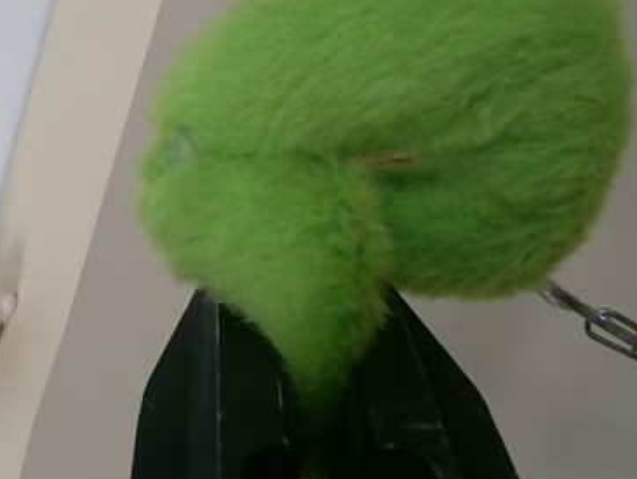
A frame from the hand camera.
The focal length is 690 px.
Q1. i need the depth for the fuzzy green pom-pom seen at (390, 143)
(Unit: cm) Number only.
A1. 7.1

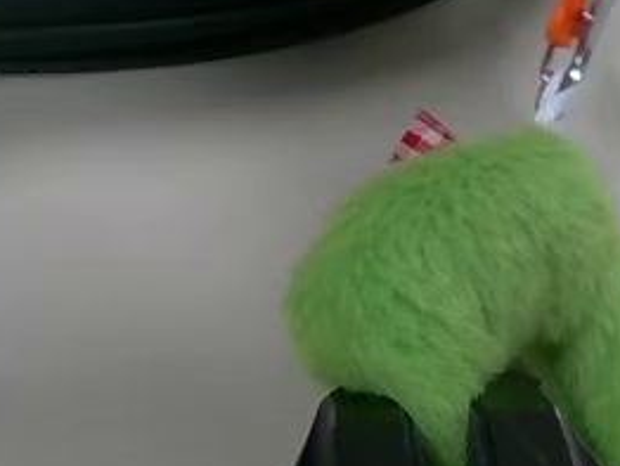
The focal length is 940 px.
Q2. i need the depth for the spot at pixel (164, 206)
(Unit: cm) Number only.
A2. 12.8

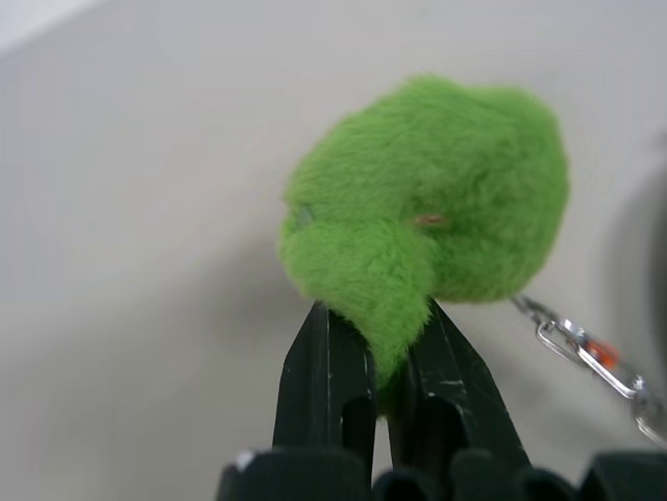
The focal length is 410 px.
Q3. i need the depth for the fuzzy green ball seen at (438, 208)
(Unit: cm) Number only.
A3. 7.2

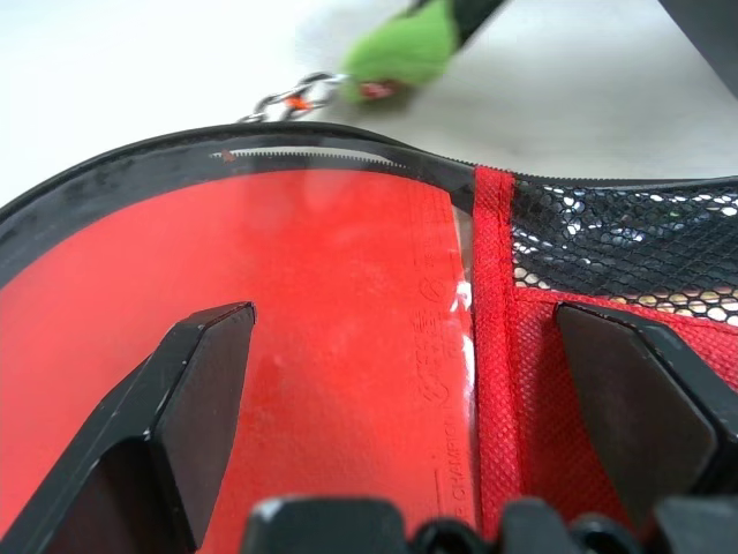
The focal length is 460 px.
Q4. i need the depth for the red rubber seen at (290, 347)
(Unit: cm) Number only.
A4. 11.1

